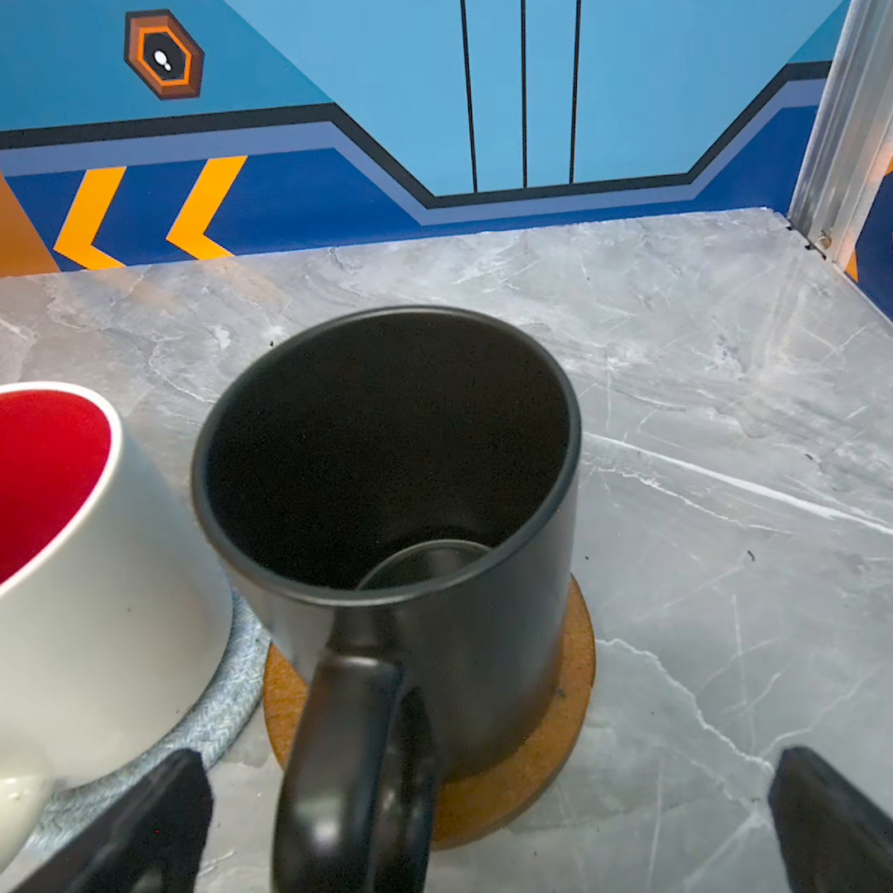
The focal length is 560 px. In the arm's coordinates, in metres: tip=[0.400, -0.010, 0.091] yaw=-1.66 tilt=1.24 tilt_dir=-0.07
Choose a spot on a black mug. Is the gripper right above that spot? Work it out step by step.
Black mug: at (479, 649)
Spot straight below the gripper: (506, 878)
Error right in the image ≈ -0.002 m
Error up in the image ≈ 0.021 m
Image right, in the arm's axes = (cos(yaw), sin(yaw)) = (cos(-1.66), sin(-1.66)) = (-0.089, -0.996)
Image up, in the arm's axes = (-sin(yaw), cos(yaw)) = (0.996, -0.089)
Move = error right × image right + error up × image up = -0.002 × (-0.089, -0.996) + 0.021 × (0.996, -0.089) = (0.021, 0.000) m
Target = tip + move = (0.400, -0.010) + (0.021, 0.000) = (0.421, -0.010) m
Length of the move = √(0.021² + 0.000²) = 0.021 m
Lined up (within 0.02 m)? 0.021 ≥ 0.02, so no
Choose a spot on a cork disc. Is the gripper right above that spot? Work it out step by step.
Cork disc: at (514, 795)
Spot straight below the gripper: (506, 878)
Error right in the image ≈ 0.004 m
Error up in the image ≈ 0.016 m
Image right, in the arm's axes = (cos(yaw), sin(yaw)) = (cos(-1.66), sin(-1.66)) = (-0.089, -0.996)
Image up, in the arm's axes = (-sin(yaw), cos(yaw)) = (0.996, -0.089)
Move = error right × image right + error up × image up = 0.004 × (-0.089, -0.996) + 0.016 × (0.996, -0.089) = (0.016, -0.005) m
Target = tip + move = (0.400, -0.010) + (0.016, -0.005) = (0.416, -0.015) m
Length of the move = √(0.016² + (-0.005)²) = 0.017 m
Lined up (within 0.02 m)? 0.017 < 0.02, so yes
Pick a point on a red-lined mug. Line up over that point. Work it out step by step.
Red-lined mug: at (68, 657)
Spot straight below the gripper: (506, 878)
Error right in the image ≈ -0.103 m
Error up in the image ≈ 0.033 m
Image right, in the arm's axes = (cos(yaw), sin(yaw)) = (cos(-1.66), sin(-1.66)) = (-0.089, -0.996)
Image up, in the arm's axes = (-sin(yaw), cos(yaw)) = (0.996, -0.089)
Move = error right × image right + error up × image up = -0.103 × (-0.089, -0.996) + 0.033 × (0.996, -0.089) = (0.042, 0.100) m
Target = tip + move = (0.400, -0.010) + (0.042, 0.100) = (0.442, 0.090) m
Length of the move = √(0.042² + 0.100²) = 0.108 m
Already lined up (within 0.02 m)? 0.108 ≥ 0.02, so no
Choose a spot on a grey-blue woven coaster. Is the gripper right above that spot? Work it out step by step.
Grey-blue woven coaster: at (235, 700)
Spot straight below the gripper: (506, 878)
Error right in the image ≈ -0.089 m
Error up in the image ≈ 0.046 m
Image right, in the arm's axes = (cos(yaw), sin(yaw)) = (cos(-1.66), sin(-1.66)) = (-0.089, -0.996)
Image up, in the arm's axes = (-sin(yaw), cos(yaw)) = (0.996, -0.089)
Move = error right × image right + error up × image up = -0.089 × (-0.089, -0.996) + 0.046 × (0.996, -0.089) = (0.054, 0.085) m
Target = tip + move = (0.400, -0.010) + (0.054, 0.085) = (0.454, 0.075) m
Length of the move = √(0.054² + 0.085²) = 0.101 m
Lined up (within 0.02 m)? 0.101 ≥ 0.02, so no
